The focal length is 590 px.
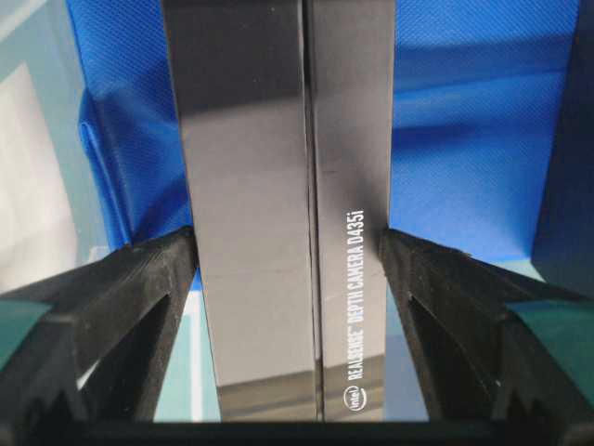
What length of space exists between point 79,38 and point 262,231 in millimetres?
103

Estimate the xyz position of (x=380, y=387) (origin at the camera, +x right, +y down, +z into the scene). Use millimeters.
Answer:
(30, 54, 188)

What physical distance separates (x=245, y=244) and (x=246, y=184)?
0.02 m

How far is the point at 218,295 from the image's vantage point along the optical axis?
16.2 cm

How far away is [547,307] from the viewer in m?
0.10

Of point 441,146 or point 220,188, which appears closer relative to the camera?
point 220,188

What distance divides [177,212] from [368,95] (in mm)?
119

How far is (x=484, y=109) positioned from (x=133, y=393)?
6.99 inches

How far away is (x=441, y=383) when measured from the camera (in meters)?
0.13

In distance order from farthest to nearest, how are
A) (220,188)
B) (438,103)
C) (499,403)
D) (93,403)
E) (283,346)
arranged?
(438,103), (283,346), (220,188), (93,403), (499,403)

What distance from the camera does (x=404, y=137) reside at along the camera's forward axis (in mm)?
242

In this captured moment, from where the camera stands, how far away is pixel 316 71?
137 mm

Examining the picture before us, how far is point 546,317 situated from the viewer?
97 mm

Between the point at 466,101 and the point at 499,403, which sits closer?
the point at 499,403

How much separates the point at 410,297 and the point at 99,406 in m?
0.08

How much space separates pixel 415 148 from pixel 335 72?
0.12m

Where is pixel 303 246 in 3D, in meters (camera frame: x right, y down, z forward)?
(0.004, 0.007, 0.158)

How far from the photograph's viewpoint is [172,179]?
231mm

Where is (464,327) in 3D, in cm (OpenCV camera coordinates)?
(3.4, 2.1, 11.4)

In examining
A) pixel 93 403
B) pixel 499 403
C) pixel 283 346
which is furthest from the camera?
pixel 283 346

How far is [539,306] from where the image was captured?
10.1 cm

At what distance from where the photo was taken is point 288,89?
13.7 centimetres

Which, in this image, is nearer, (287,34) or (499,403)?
(499,403)
